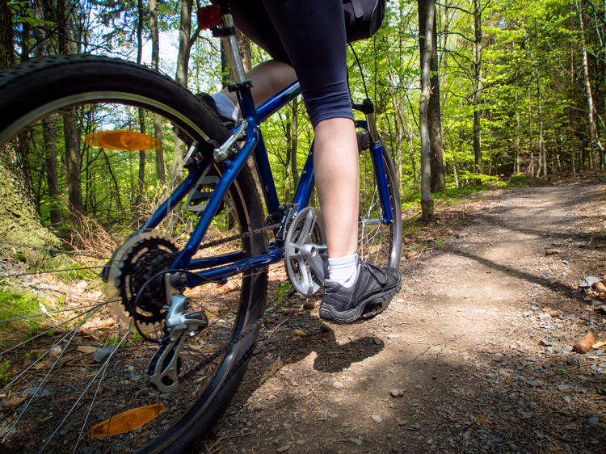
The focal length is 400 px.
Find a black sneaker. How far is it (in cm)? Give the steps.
Location: (360, 294)
Opposite edges: (320, 314), (399, 275)
Apparent size = sqrt((399 - 320)^2 + (314 - 275)^2) = 88 px
Real size: about 17.3 cm
Distance = focal length * real size / apparent size = 400 * 17.3 / 88 = 78.6 cm
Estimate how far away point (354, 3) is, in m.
0.78
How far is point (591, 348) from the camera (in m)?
0.82
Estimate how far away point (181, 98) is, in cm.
65.6
